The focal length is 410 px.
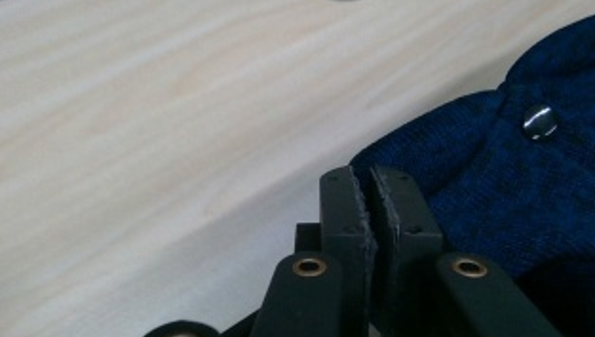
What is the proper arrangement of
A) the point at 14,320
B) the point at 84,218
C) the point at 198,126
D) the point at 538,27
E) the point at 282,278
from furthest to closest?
the point at 538,27
the point at 198,126
the point at 84,218
the point at 14,320
the point at 282,278

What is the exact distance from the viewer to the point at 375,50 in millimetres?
244

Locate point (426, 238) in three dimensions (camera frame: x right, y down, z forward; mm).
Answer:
(25, 13, 76)

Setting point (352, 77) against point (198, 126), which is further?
point (352, 77)

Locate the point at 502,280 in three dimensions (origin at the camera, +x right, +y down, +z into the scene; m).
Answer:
(0.034, 0.019, 0.065)

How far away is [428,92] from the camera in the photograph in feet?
0.754

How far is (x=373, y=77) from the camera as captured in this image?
0.233 metres

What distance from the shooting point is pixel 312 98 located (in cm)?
22.4

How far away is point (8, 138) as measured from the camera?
204 mm

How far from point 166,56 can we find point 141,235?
105 millimetres

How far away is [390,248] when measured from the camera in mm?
80

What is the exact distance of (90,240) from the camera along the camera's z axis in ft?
0.590

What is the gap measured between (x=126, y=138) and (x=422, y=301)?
171mm

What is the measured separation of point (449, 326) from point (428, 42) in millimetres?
220

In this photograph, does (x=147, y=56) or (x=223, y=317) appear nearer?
(x=223, y=317)

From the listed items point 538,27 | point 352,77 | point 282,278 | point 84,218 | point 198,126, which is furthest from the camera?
point 538,27

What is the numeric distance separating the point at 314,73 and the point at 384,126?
51 mm

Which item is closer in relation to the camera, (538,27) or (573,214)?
(573,214)

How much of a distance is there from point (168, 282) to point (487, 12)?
253 mm

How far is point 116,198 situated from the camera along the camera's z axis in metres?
0.190

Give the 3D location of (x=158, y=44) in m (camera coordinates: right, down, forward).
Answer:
(-0.077, -0.069, 0.238)

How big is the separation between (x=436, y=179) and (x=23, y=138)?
192 mm

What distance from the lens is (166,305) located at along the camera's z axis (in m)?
0.167
